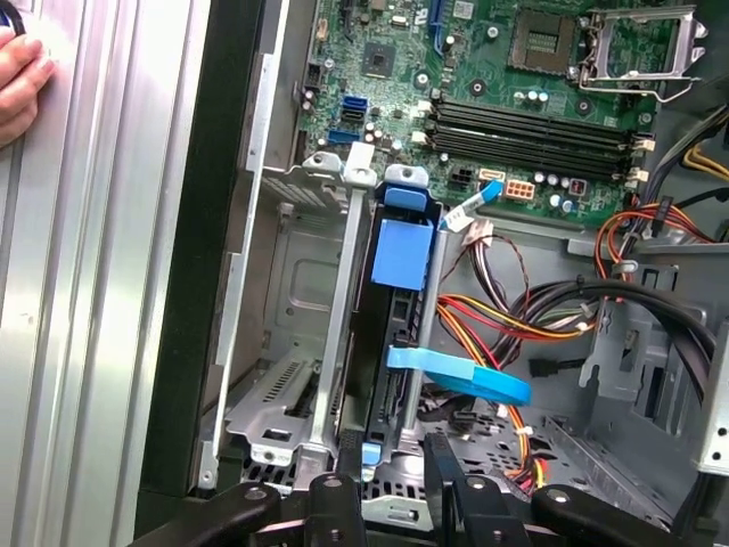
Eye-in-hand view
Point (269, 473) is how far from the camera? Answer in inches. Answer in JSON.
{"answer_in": 7.4}
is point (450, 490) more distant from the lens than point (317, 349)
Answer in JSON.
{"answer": false}
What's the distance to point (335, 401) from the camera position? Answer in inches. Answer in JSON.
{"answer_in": 7.4}
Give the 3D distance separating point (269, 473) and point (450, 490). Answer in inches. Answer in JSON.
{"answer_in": 3.9}
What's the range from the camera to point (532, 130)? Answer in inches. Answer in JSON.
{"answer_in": 12.1}
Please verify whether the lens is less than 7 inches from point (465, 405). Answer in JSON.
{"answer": false}
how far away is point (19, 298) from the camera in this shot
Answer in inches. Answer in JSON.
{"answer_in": 13.6}
